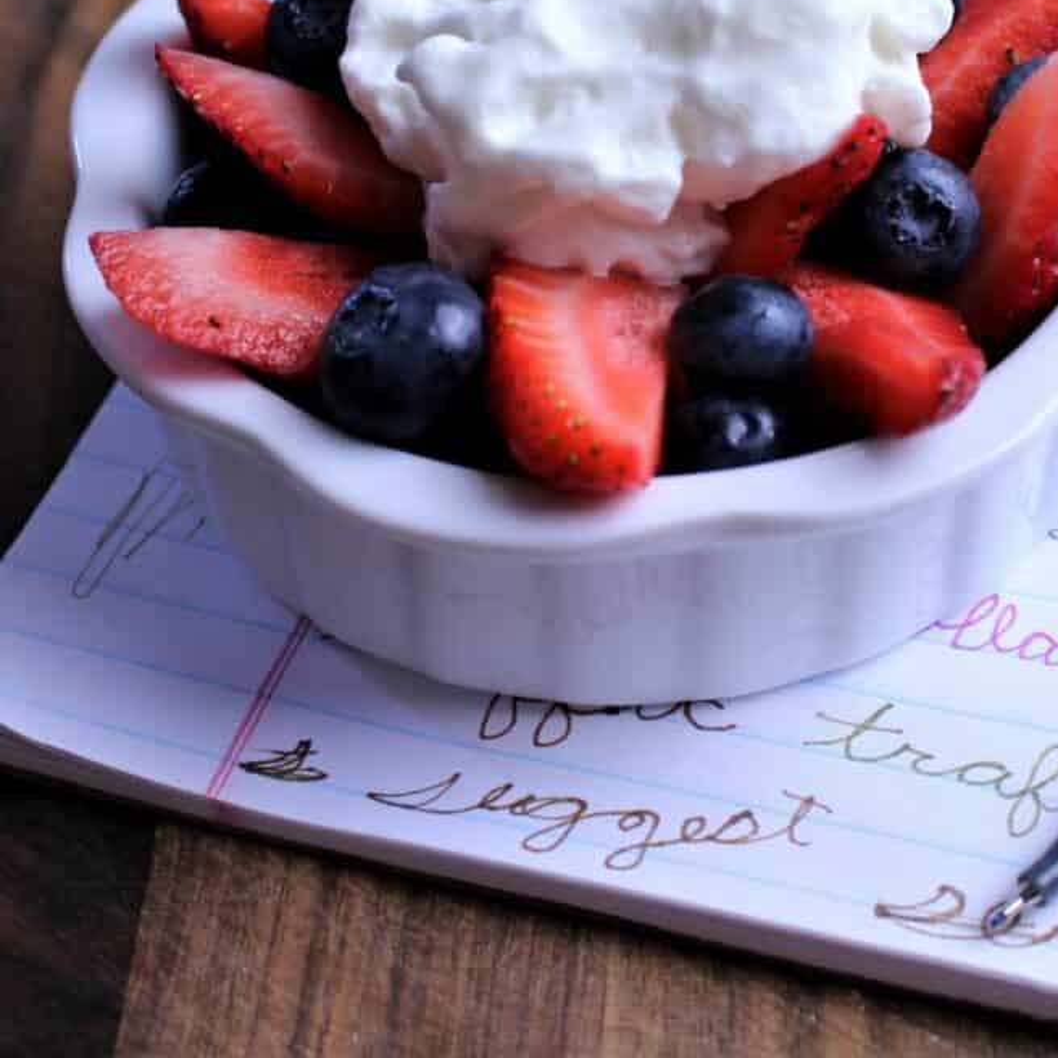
Taking 220 millimeters as the threshold, is the whipped cream dollop @ x=631, y=49 beyond it from the camera? Answer: yes
At what distance from the camera does the white ceramic dish @ x=674, y=533 appear? Answer: Approximately 275 millimeters.
How far away from the viewer does the strawberry slice with white center @ x=1033, y=200 sit? Answer: Roughly 297 millimeters.
Please give distance of the blueberry @ x=400, y=352 from the white ceramic dish @ x=674, y=533. Answer: The distance is about 29 millimeters.
In this photo, does the blueberry @ x=400, y=352 lie less than 200 millimeters from the point the shot was taken from? Answer: no
What is the distance between the camera and the surface at x=529, y=505? Answer: It's 276 millimeters away.
Let me check the distance from the strawberry slice with white center @ x=1033, y=200 to the whipped cream dollop @ x=631, y=49. Answer: That's roughly 41 millimeters.
Camera-to-surface at x=34, y=142 range? Answer: Its depth is about 361 millimeters.
